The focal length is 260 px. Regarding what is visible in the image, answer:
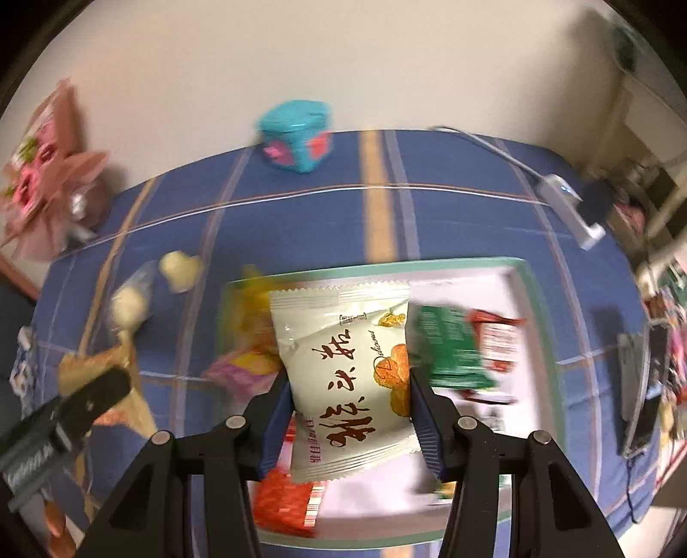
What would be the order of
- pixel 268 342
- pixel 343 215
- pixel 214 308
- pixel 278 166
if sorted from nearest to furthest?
pixel 268 342 → pixel 214 308 → pixel 343 215 → pixel 278 166

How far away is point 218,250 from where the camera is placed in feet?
0.93

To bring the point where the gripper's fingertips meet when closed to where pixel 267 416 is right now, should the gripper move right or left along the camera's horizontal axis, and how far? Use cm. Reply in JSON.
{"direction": "left", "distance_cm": 2.8}

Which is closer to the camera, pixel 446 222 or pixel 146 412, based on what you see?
pixel 146 412

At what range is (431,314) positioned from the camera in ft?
0.67

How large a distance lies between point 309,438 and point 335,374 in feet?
0.10

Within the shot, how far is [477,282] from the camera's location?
0.24 meters

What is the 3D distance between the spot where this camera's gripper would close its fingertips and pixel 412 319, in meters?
0.12

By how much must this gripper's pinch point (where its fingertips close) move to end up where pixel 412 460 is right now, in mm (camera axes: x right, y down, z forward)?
(52, 92, 53)

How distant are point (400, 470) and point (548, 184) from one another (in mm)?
407

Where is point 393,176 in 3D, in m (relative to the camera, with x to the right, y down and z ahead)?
(0.060, -0.162, 0.312)

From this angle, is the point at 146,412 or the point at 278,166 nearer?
the point at 146,412

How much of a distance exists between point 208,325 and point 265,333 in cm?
9.4

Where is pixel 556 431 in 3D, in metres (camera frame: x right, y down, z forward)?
(0.189, 0.117, 0.161)

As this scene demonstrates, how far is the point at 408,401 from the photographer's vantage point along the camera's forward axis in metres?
0.10

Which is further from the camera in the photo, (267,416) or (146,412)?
(146,412)

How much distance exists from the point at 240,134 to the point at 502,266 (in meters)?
0.44

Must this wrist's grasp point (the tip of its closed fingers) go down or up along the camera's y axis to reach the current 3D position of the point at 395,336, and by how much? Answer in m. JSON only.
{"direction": "up", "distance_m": 0.022}

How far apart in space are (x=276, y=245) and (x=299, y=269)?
0.143 ft

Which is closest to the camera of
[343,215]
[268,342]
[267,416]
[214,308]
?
[267,416]

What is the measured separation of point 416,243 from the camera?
0.27 metres

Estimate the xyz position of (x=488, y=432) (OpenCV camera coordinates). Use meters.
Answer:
(0.044, 0.040, 0.066)

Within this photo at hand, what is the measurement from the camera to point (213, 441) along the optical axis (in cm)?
6.3

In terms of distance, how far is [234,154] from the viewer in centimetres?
37.6

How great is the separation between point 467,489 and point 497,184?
0.38 m

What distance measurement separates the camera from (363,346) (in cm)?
10.6

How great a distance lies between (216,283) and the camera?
0.869 ft
